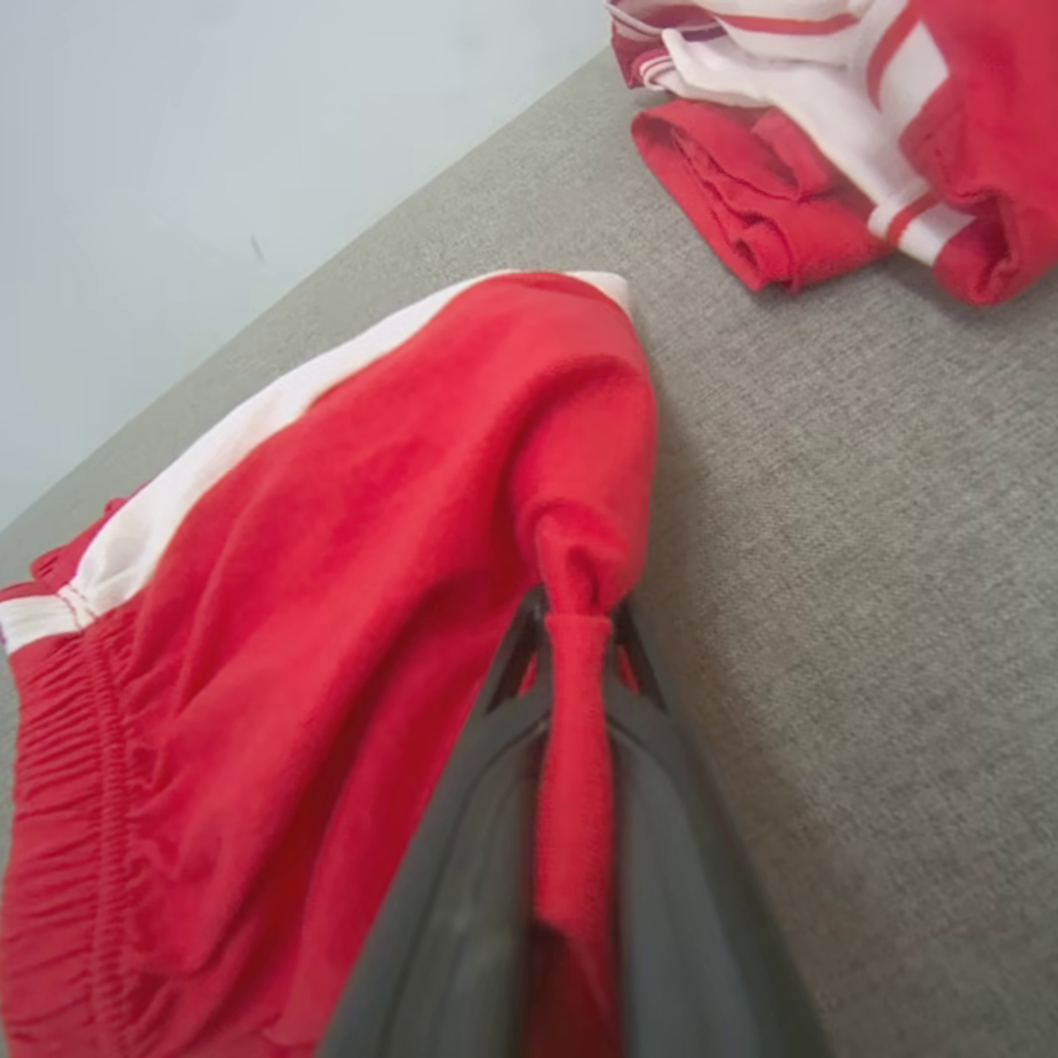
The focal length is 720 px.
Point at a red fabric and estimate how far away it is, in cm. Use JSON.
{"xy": [775, 210], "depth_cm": 16.3}
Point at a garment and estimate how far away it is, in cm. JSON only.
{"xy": [253, 634], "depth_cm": 13.3}
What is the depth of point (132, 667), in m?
0.138
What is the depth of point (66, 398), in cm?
55.1
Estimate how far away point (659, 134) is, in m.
0.221
